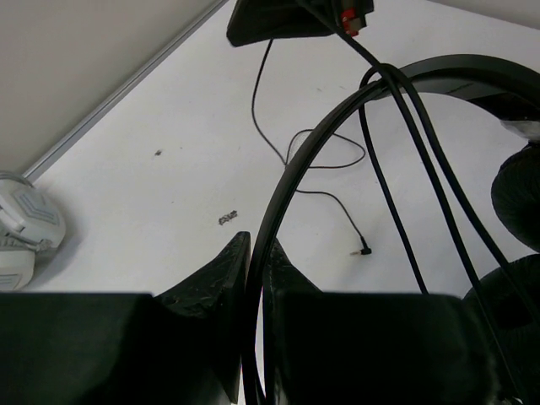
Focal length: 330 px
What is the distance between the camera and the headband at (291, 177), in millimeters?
107 mm

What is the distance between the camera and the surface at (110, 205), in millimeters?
489 mm

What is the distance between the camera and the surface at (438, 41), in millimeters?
560 mm

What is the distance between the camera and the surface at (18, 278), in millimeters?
397 mm

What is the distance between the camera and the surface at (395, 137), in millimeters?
483 mm

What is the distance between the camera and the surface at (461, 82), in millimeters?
115 mm

